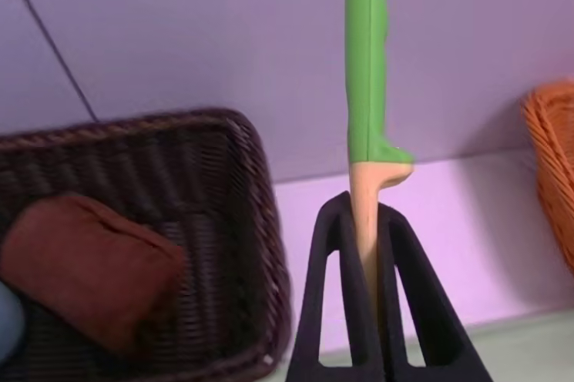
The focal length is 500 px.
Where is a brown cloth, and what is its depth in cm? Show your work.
Pixel: (87, 260)
Edges: (17, 219), (168, 313)
Size in the image = √((168 - 17)² + (313 - 219)²) = 178 px
Physical size ≈ 12.7 cm
Distance = focal length × physical size / size in the image = 500 × 12.7 / 178 = 35.7 cm
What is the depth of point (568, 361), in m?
0.37
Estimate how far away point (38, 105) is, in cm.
33.2
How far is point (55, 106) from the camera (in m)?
0.34
